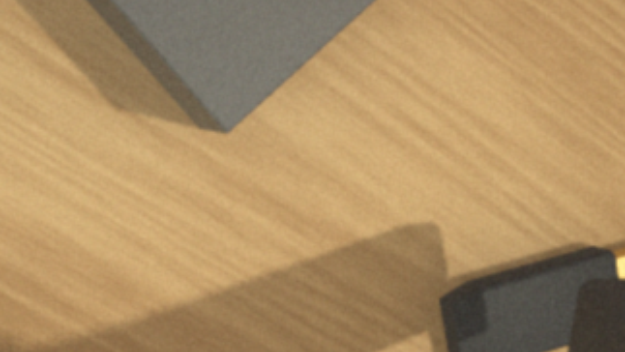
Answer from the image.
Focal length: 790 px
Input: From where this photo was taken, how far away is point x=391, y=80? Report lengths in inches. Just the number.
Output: 5.6
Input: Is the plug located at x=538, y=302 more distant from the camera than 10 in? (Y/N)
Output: N
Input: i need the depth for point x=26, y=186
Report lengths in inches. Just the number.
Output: 5.0
